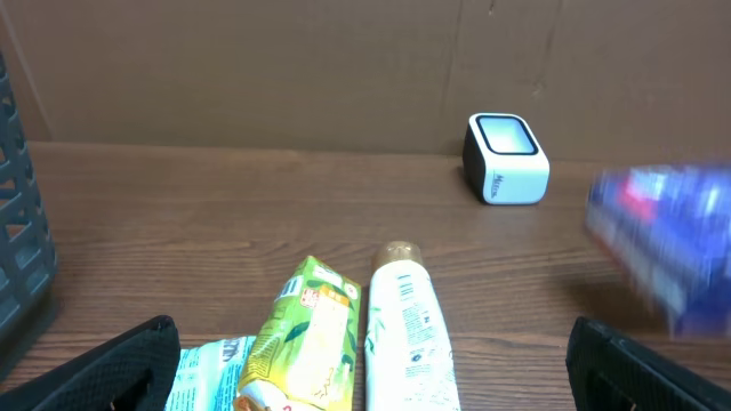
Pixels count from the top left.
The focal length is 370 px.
<question>What does the small white box-shaped scanner located at <504, 158> measure across, in centimeters? Leave out the unit.</question>
<answer>11.0</answer>
<question>Tell me the distance between the small white box-shaped scanner located at <504, 158> and the green packet located at <298, 376>. (Unit: centimeters) Leave out the unit.</question>
<answer>37.6</answer>
<question>Tell me how far into the scene the green packet located at <298, 376> sits, measured from the camera. (Unit: centimeters) Leave out the unit.</question>
<answer>22.2</answer>
